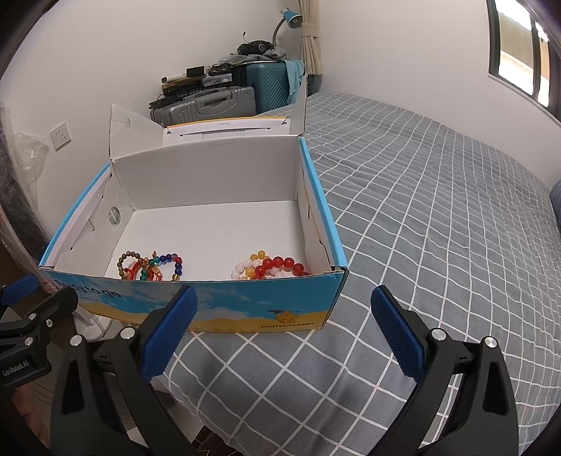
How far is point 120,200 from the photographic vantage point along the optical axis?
1.001 feet

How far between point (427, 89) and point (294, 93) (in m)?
0.718

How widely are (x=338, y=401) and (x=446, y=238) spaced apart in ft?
1.044

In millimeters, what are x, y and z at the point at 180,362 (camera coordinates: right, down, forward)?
(-115, 145, 180)

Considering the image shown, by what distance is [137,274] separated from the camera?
25.2 centimetres

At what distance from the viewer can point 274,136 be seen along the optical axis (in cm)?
28.8

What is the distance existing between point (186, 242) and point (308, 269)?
0.183m

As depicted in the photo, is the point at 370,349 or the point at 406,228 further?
the point at 406,228

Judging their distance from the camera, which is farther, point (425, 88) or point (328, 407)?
point (425, 88)

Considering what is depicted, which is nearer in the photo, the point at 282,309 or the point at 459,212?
the point at 282,309

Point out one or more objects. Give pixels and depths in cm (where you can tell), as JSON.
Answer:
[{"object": "bed", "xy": [438, 210], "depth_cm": 37.2}, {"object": "blue lamp", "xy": [290, 17]}, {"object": "open cardboard box", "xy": [224, 312], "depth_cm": 16.6}, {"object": "window", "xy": [518, 52]}]

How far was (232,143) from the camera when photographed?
289 mm

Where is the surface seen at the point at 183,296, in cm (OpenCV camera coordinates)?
(-4.9, 3.3, 9.2)

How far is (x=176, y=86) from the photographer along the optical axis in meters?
0.680

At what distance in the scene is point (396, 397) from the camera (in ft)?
0.480

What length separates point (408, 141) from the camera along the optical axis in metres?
0.687

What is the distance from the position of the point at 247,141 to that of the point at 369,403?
356mm

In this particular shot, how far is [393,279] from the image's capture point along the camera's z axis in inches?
9.86
